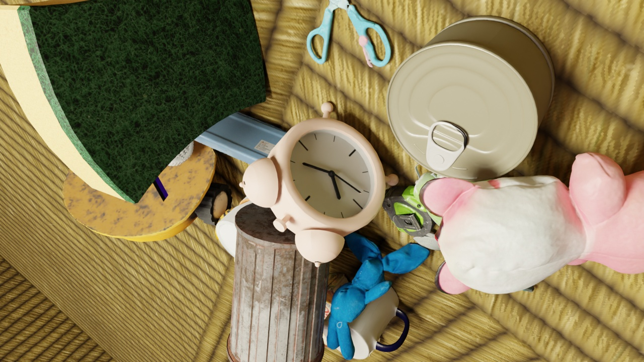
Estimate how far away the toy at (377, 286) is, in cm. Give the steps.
Endpoints: (422, 246), (342, 356)
Physical size ≈ 17.7 cm
Apparent size = sqrt((422 - 342)^2 + (356 - 246)^2) = 136 px
Focal length ≈ 460 px
Depth = focal length * physical size / apparent size = 460 * 17.7 / 136 = 59.9 cm
